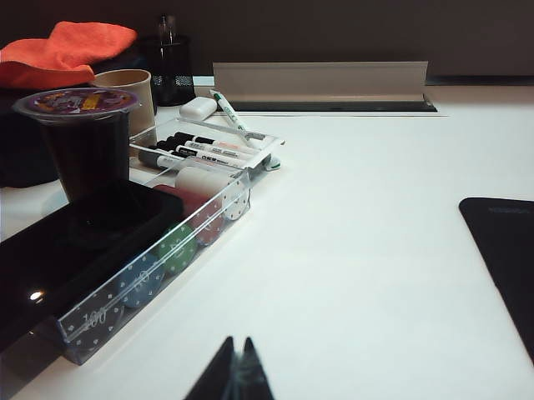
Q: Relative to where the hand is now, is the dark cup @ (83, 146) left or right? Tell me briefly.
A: For the dark cup @ (83, 146), it's left.
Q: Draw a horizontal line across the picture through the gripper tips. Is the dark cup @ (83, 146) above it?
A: Yes.
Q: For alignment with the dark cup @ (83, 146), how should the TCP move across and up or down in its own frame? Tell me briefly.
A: Shift 146 mm left and 30 mm down.
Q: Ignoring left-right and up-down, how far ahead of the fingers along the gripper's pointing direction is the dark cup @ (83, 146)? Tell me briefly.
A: About 222 mm.
